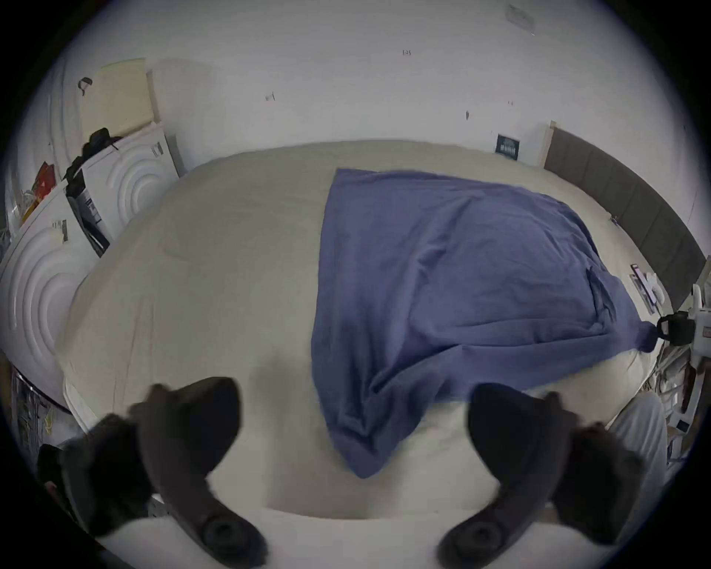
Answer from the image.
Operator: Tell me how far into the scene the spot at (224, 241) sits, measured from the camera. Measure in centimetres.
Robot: 28.4 centimetres
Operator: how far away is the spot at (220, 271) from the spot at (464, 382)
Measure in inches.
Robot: 11.7 inches
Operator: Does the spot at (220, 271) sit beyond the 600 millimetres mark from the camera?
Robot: no
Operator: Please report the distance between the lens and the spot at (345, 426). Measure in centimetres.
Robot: 12.9 centimetres
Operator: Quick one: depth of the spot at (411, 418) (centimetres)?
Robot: 12.5 centimetres
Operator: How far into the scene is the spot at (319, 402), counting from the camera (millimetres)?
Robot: 145 millimetres
